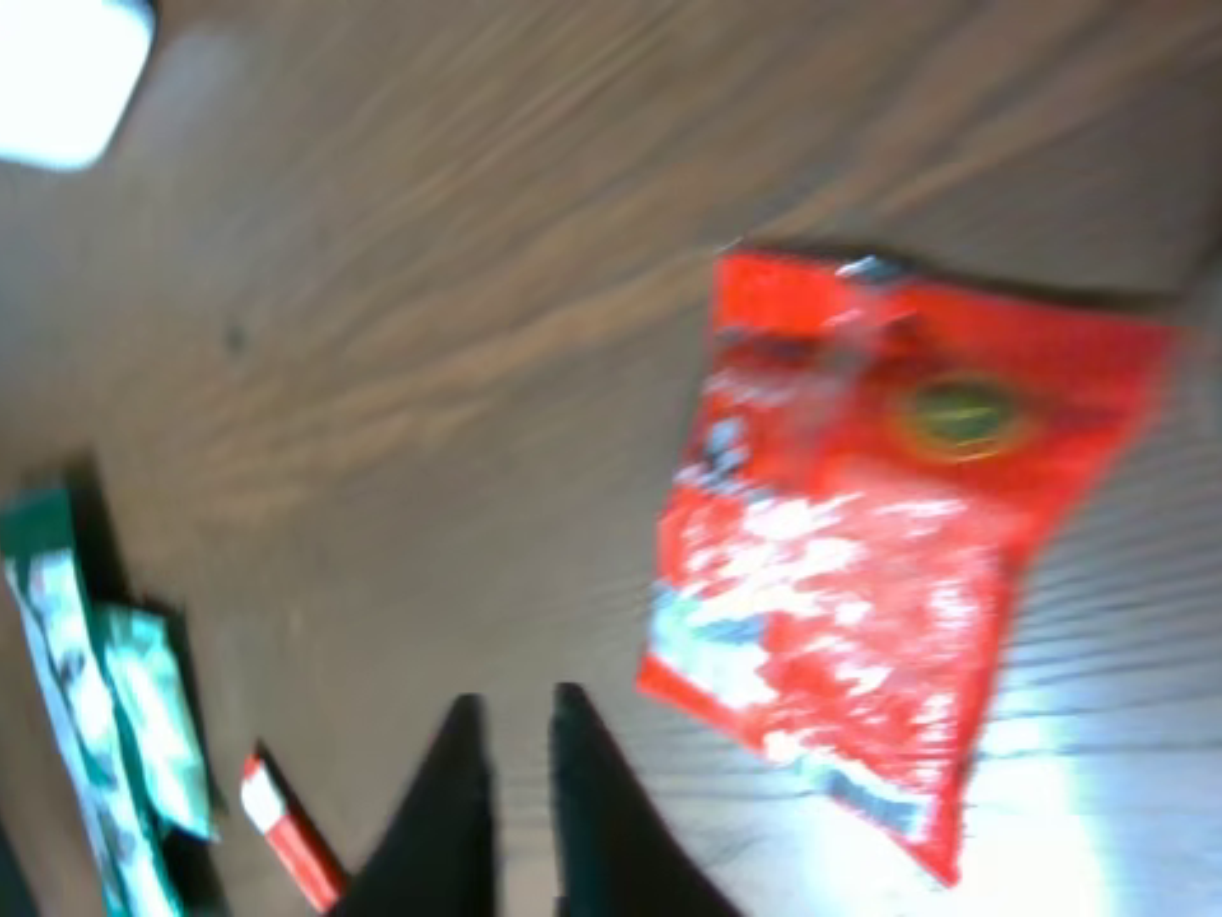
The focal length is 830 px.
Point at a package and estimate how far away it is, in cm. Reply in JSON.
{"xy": [925, 406], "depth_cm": 21.3}
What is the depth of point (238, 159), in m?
0.363
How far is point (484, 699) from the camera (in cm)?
34.8
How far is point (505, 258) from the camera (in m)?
0.300
